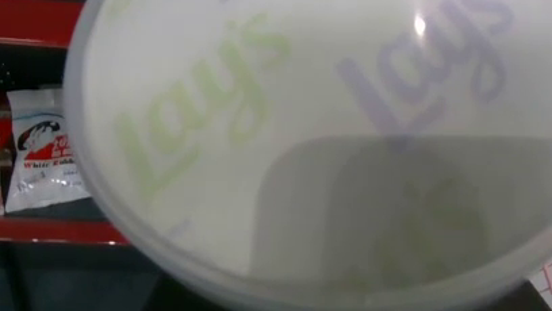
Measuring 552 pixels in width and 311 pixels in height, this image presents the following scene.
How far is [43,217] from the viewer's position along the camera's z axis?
2.345 feet

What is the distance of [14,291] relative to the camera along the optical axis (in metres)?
1.022

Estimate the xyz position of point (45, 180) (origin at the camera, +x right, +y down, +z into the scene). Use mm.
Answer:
(-372, 41, 724)

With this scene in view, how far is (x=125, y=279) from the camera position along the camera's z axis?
40.95 inches

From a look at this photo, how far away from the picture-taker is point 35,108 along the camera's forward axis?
30.35 inches

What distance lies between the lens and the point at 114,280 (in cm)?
103.9

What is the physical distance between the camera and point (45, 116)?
76.5 cm

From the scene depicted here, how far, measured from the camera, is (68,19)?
1.279ft

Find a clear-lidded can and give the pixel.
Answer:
(360, 131)

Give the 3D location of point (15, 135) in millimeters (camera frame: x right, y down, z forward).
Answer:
(-433, -32, 750)

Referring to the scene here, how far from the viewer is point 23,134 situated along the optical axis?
0.750 meters
